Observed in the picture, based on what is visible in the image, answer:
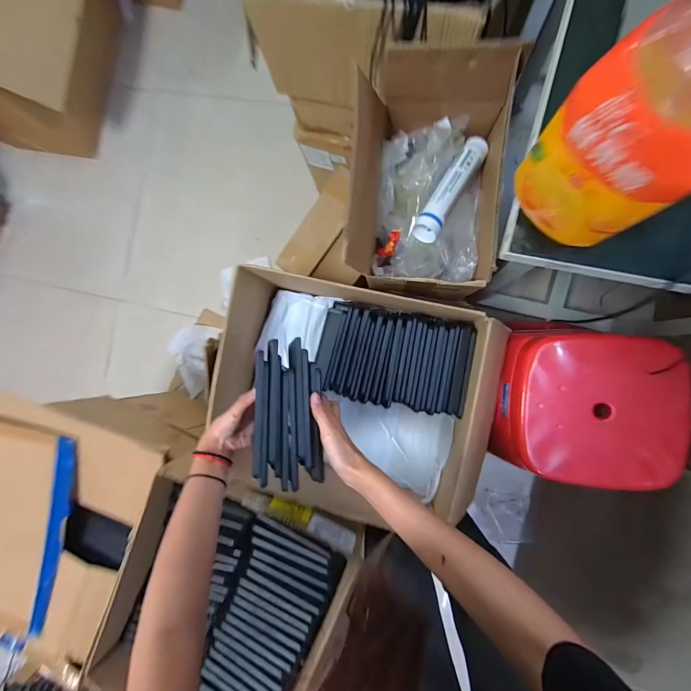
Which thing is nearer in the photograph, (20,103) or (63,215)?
(20,103)

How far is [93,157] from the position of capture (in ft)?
3.90

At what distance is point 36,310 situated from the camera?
3.876 ft

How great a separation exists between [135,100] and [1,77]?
41.0 cm

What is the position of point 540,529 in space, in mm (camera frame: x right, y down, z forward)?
(723, 685, 1215)

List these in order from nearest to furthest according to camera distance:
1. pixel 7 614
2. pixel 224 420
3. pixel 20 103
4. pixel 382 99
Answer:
pixel 224 420 → pixel 382 99 → pixel 7 614 → pixel 20 103

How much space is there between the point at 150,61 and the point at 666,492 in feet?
7.40

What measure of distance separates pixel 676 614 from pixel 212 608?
1.34m

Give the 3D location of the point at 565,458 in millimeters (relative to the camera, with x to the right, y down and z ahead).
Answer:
(439, 227, 656)

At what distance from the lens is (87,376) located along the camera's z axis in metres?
1.25

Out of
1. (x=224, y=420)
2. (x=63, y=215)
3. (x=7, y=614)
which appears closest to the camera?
(x=224, y=420)

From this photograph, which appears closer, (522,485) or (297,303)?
(297,303)

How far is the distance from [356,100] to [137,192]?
113.1 centimetres

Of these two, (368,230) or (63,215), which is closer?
(368,230)

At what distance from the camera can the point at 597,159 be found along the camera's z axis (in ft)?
0.70

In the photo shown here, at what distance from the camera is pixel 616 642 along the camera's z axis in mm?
1064

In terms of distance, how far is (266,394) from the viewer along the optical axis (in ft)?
1.38

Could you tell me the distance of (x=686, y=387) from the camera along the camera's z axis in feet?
1.86

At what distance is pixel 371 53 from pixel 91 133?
1.18m

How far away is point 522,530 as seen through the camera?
3.324ft

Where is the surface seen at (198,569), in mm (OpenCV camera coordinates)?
(-165, 250, 356)

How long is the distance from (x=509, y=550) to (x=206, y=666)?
0.87 meters

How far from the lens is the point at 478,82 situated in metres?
0.50
